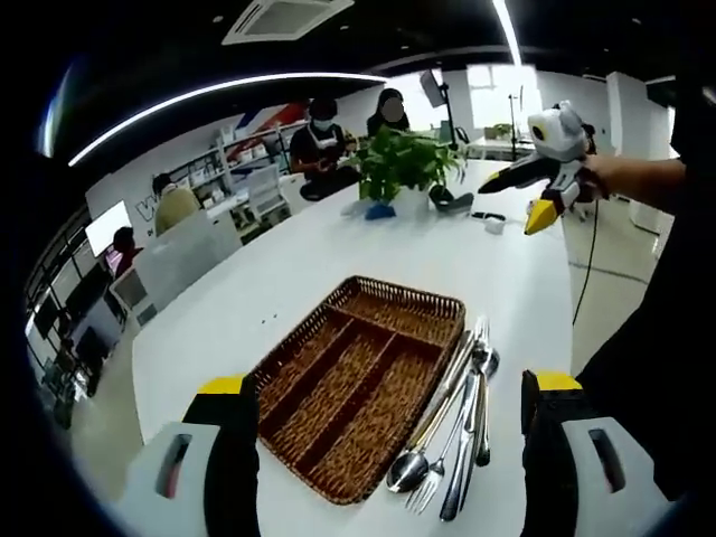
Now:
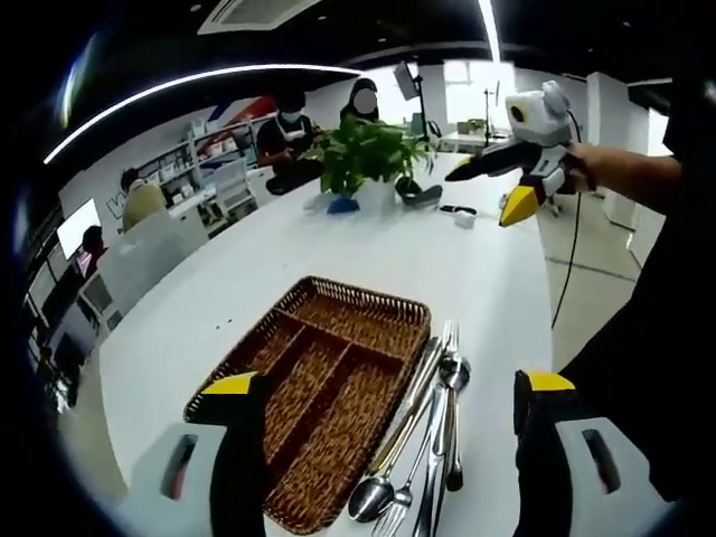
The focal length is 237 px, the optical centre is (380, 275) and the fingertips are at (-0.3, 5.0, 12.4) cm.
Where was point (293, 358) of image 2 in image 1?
[341, 348]
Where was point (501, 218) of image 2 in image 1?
[526, 227]
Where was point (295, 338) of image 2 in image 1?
[344, 329]
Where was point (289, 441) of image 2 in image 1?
[337, 419]
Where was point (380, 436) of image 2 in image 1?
[419, 415]
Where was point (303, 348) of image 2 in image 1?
[350, 339]
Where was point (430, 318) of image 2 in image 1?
[464, 313]
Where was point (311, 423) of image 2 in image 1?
[357, 404]
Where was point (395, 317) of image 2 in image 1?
[433, 312]
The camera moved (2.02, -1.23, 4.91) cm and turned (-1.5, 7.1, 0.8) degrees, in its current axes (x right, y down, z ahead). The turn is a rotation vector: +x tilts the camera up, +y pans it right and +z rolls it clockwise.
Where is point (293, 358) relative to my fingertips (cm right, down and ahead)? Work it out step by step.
In image 1: (341, 348)
Lens distortion: too large to triangulate
Depth by eye ~ 32.8 cm
Right of the camera ~ -13.3 cm
Down from the camera ~ 12.6 cm
Offset = (right, down, depth) - fingertips = (-13.3, 12.6, 32.8) - (-0.3, 5.0, 12.4) = (-13.0, 7.6, 20.4) cm
If I closed now, would that point be between the fingertips? no
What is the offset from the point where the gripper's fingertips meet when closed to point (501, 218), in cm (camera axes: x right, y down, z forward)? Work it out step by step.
In image 1: (526, 227)
Lens distortion: too large to triangulate
Depth by eye ~ 19.3 cm
Right of the camera ~ 11.2 cm
Down from the camera ~ -5.3 cm
Offset = (right, down, depth) - fingertips = (11.2, -5.3, 19.3) - (-0.3, 5.0, 12.4) = (11.5, -10.3, 6.9) cm
If I closed now, would that point be between the fingertips? no
